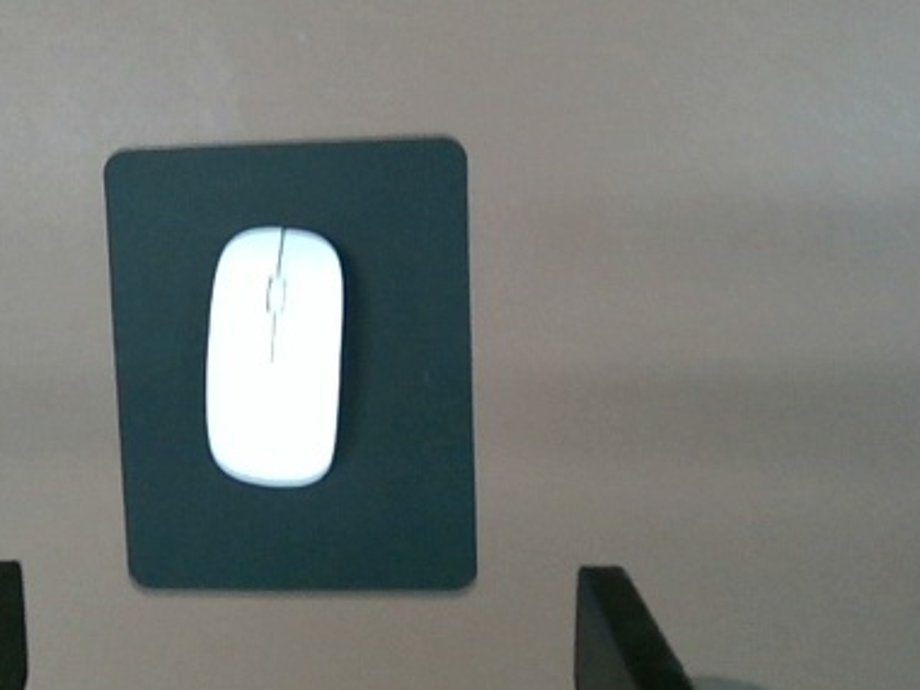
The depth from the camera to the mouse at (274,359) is 40 centimetres.
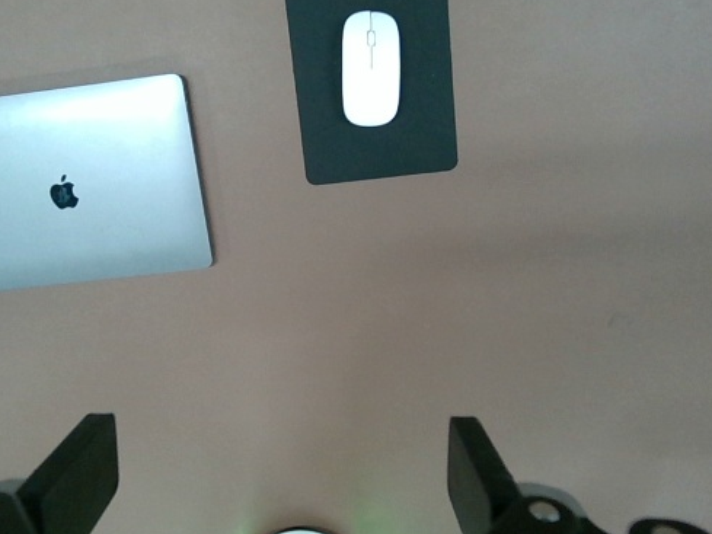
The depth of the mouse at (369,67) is 56 centimetres.
